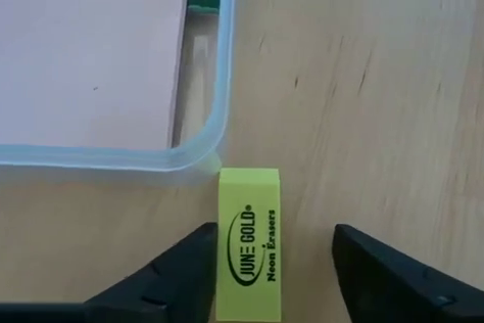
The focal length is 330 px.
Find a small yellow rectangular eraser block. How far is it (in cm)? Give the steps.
Pixel: (247, 297)
Edges: (248, 169), (248, 321)
Apparent span = 321 - 169 = 152 px
Actual span ≈ 4.7 cm
Distance = focal length · actual span / apparent span = 330 · 4.7 / 152 = 10.2 cm
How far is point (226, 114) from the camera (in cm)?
11.5
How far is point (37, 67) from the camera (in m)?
0.118
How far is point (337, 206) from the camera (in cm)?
10.9
